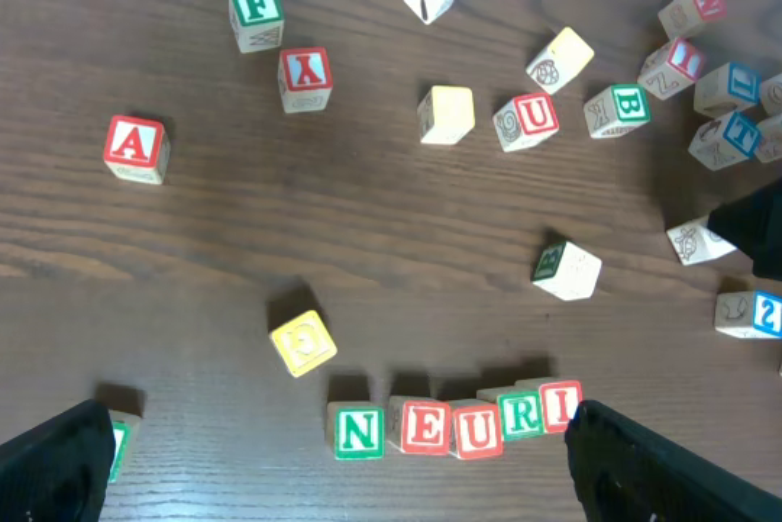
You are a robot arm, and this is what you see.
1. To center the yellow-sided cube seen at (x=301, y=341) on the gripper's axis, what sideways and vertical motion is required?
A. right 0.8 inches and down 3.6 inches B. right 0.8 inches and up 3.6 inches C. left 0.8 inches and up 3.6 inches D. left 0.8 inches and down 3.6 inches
D
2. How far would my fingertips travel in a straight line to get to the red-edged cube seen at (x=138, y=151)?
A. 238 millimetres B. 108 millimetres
A
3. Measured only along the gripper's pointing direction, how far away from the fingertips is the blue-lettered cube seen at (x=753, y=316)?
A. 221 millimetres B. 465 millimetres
A
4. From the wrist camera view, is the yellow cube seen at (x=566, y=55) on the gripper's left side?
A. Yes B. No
B
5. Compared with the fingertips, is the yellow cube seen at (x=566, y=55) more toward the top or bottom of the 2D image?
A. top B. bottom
A
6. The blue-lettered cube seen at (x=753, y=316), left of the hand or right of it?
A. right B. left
A
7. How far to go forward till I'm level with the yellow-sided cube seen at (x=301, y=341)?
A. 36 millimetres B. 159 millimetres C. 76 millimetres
B
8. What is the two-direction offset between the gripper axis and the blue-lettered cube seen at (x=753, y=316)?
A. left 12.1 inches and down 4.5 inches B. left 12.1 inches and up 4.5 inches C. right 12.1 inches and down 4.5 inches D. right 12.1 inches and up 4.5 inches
C
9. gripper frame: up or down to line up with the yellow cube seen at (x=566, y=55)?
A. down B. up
B
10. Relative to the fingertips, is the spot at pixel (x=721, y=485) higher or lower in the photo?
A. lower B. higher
A
